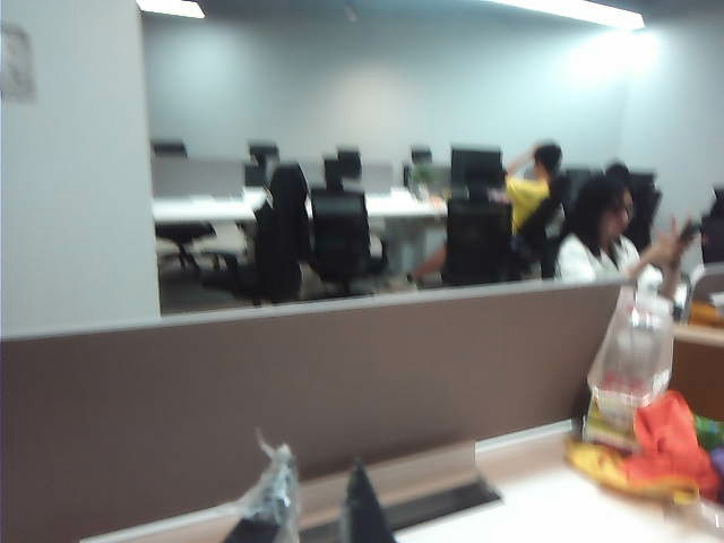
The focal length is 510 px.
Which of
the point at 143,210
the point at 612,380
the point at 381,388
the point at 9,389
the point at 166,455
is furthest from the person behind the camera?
the point at 143,210

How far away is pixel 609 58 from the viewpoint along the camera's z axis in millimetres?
4554

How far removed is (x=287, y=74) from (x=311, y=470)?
3.56 m

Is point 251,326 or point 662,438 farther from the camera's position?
point 662,438

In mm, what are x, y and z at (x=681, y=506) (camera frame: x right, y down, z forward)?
(535, 403, 887)

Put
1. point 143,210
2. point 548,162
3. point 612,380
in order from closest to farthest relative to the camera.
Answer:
point 612,380 < point 143,210 < point 548,162

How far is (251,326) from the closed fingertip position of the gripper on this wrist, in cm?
69.2

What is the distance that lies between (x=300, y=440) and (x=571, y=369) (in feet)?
1.95

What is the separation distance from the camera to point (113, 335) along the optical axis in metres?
0.69

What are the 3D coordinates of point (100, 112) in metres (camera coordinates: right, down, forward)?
(-0.985, -0.581, 1.871)

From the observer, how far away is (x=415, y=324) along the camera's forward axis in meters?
0.88

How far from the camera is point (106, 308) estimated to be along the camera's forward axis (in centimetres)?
200.8

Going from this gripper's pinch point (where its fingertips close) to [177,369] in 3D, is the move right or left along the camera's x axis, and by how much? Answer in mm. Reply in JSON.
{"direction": "left", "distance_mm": 271}

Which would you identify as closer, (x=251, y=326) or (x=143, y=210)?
(x=251, y=326)

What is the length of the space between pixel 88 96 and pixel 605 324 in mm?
1836

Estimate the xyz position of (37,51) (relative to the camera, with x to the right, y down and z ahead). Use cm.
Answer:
(-113.1, -75.0, 173.8)

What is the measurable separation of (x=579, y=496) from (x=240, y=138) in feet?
11.68

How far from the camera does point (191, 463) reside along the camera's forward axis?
2.611 ft

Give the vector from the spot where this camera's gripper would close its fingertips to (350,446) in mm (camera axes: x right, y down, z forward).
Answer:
(-29, 269, 812)

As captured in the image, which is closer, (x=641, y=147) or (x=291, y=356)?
(x=291, y=356)

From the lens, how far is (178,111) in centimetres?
374.7

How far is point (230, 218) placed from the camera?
3042 millimetres

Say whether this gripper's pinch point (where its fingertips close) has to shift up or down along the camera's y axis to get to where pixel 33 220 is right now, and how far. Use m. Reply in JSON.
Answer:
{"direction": "up", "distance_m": 0.225}

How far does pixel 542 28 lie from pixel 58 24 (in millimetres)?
3794

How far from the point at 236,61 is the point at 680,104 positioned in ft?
11.21

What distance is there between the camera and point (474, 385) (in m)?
0.98

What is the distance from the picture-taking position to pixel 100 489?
74.9 cm
